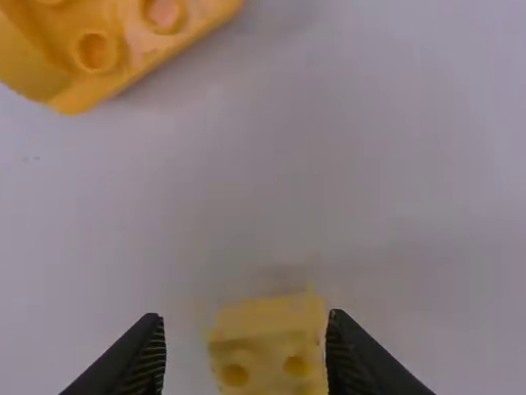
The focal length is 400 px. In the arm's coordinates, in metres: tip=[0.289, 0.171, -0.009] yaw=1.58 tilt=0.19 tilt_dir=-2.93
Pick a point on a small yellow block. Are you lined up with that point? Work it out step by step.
Small yellow block: pixel (266, 350)
Spot straight below the gripper: (248, 277)
Offset right in the image ≈ 0.006 m
Offset up in the image ≈ -0.010 m
Image right, in the arm's axes = (cos(yaw), sin(yaw)) = (cos(1.58), sin(1.58)) = (-0.009, 1.000)
Image up, in the arm's axes = (-sin(yaw), cos(yaw)) = (-1.000, -0.009)
Move = offset right × image right + offset up × image up = 0.006 × (-0.009, 1.000) + (-0.010) × (-1.000, -0.009) = (0.010, 0.006) m
New position = tip + move = (0.289, 0.171) + (0.010, 0.006) = (0.299, 0.177) m
Length of the move = √(0.010² + 0.006²) = 0.012 m
Lined up (within 0.02 m)? 0.012 < 0.02, so yes
